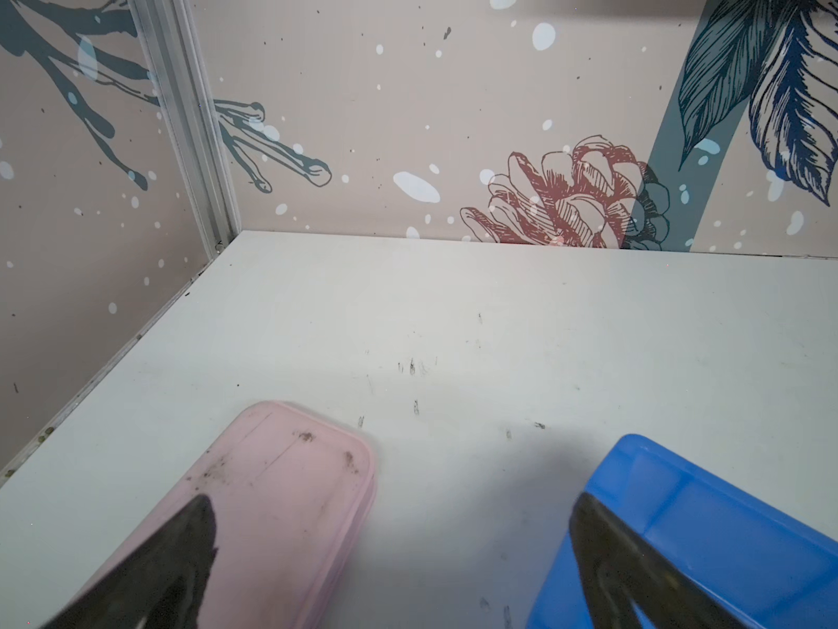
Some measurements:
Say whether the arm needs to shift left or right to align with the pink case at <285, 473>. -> Left.
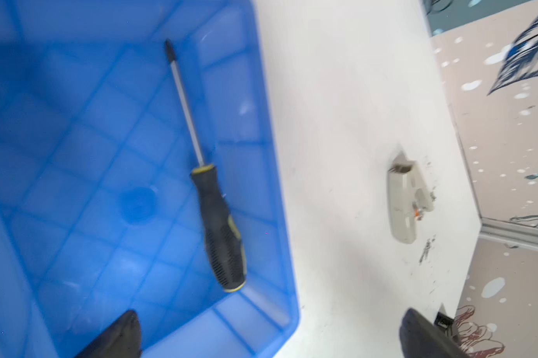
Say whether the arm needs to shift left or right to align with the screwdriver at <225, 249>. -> Left.
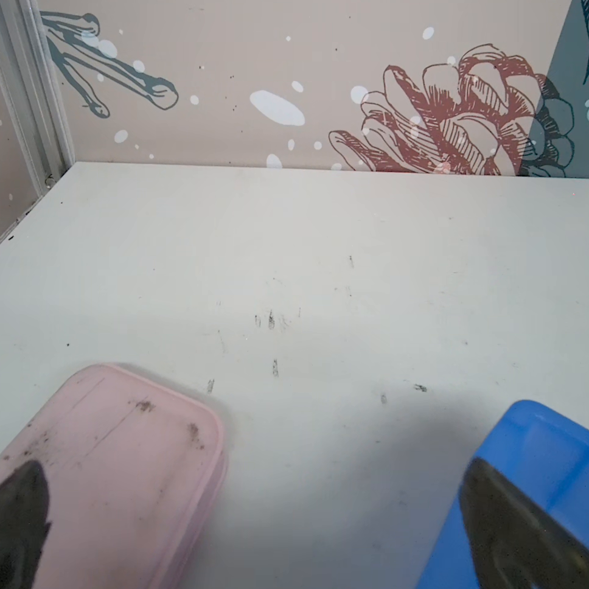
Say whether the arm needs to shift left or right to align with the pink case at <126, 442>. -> Left.
